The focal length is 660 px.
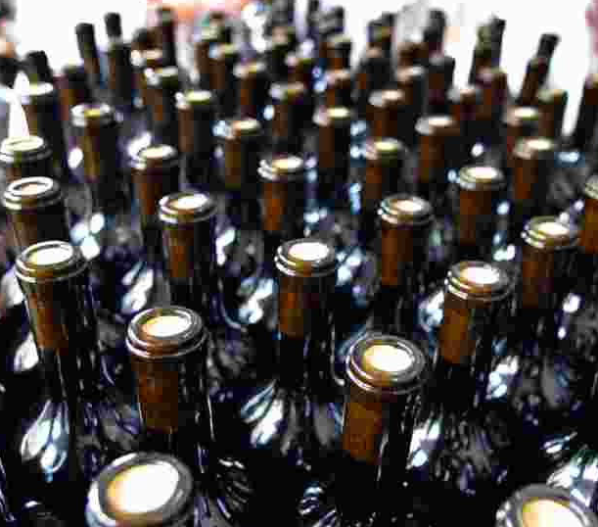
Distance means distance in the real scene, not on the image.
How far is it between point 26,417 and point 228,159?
0.29m

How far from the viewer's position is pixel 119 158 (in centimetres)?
66

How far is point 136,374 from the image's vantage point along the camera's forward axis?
37cm

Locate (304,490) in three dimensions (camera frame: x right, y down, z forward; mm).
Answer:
(5, 165, 491)

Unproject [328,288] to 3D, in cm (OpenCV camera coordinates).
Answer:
(2, 2, 44)

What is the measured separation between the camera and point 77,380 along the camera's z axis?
457 millimetres

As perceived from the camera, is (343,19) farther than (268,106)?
Yes

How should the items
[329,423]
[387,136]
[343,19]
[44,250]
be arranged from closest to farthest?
[44,250] < [329,423] < [387,136] < [343,19]

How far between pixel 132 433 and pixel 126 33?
1101 millimetres

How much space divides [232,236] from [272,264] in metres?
0.09

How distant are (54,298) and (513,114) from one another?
1.89 feet

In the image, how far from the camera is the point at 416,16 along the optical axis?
1909mm

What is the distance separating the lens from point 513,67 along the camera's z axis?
1372 mm

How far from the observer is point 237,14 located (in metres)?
1.59

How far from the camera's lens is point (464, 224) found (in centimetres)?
58

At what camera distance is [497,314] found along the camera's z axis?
0.42 meters

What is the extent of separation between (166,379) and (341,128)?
1.31 ft

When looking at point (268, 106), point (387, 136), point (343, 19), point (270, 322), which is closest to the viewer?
point (270, 322)

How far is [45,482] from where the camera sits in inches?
19.0

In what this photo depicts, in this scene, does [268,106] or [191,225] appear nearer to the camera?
[191,225]

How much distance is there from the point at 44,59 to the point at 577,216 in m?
0.70

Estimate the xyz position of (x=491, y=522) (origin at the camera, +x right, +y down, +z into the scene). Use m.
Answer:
(0.14, 0.19, 0.50)

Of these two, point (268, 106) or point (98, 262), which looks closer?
point (98, 262)
